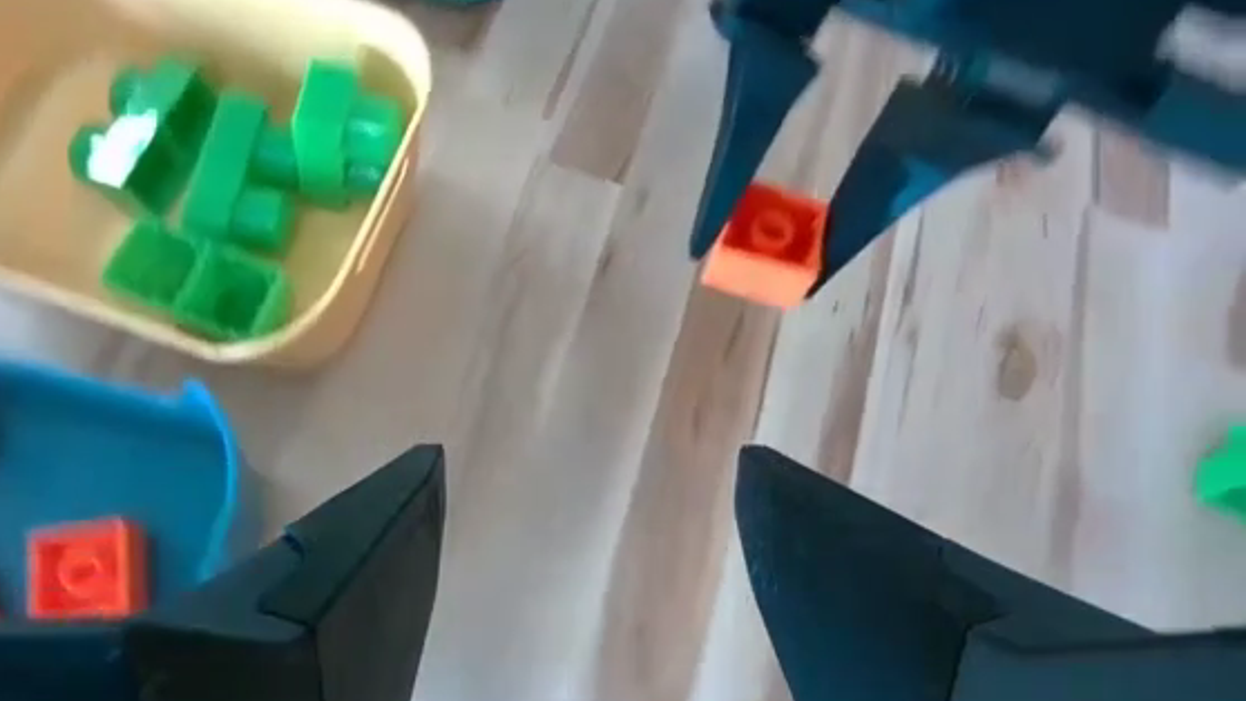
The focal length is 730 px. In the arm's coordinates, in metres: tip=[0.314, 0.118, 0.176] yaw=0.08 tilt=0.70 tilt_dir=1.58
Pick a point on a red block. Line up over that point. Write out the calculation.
Red block: at (88, 583)
Spot straight below the gripper: (537, 568)
Offset right in the picture ≈ -0.161 m
Offset up in the picture ≈ -0.007 m
Picture right, in the arm's axes = (cos(yaw), sin(yaw)) = (cos(0.08), sin(0.08)) = (0.997, 0.080)
Picture up, in the arm's axes = (-sin(yaw), cos(yaw)) = (-0.080, 0.997)
Move = offset right × picture right + offset up × picture up = -0.161 × (0.997, 0.080) + (-0.007) × (-0.080, 0.997) = (-0.160, -0.020) m
Target = tip + move = (0.314, 0.118) + (-0.160, -0.020) = (0.154, 0.098) m
Length of the move = √((-0.160)² + (-0.020)²) = 0.161 m
Already lined up (within 0.02 m)? 0.161 ≥ 0.02, so no
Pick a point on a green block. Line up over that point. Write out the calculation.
Green block: at (152, 262)
Spot straight below the gripper: (537, 568)
Offset right in the picture ≈ -0.151 m
Offset up in the picture ≈ 0.111 m
Picture right, in the arm's axes = (cos(yaw), sin(yaw)) = (cos(0.08), sin(0.08)) = (0.997, 0.080)
Picture up, in the arm's axes = (-sin(yaw), cos(yaw)) = (-0.080, 0.997)
Move = offset right × picture right + offset up × picture up = -0.151 × (0.997, 0.080) + 0.111 × (-0.080, 0.997) = (-0.159, 0.099) m
Target = tip + move = (0.314, 0.118) + (-0.159, 0.099) = (0.155, 0.217) m
Length of the move = √((-0.159)² + 0.099²) = 0.187 m
Already lined up (within 0.02 m)? 0.187 ≥ 0.02, so no
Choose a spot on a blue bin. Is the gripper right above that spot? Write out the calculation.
Blue bin: at (101, 449)
Spot straight below the gripper: (537, 568)
Offset right in the picture ≈ -0.175 m
Offset up in the picture ≈ 0.045 m
Picture right, in the arm's axes = (cos(yaw), sin(yaw)) = (cos(0.08), sin(0.08)) = (0.997, 0.080)
Picture up, in the arm's axes = (-sin(yaw), cos(yaw)) = (-0.080, 0.997)
Move = offset right × picture right + offset up × picture up = -0.175 × (0.997, 0.080) + 0.045 × (-0.080, 0.997) = (-0.178, 0.031) m
Target = tip + move = (0.314, 0.118) + (-0.178, 0.031) = (0.136, 0.149) m
Length of the move = √((-0.178)² + 0.031²) = 0.181 m
Lined up (within 0.02 m)? 0.181 ≥ 0.02, so no
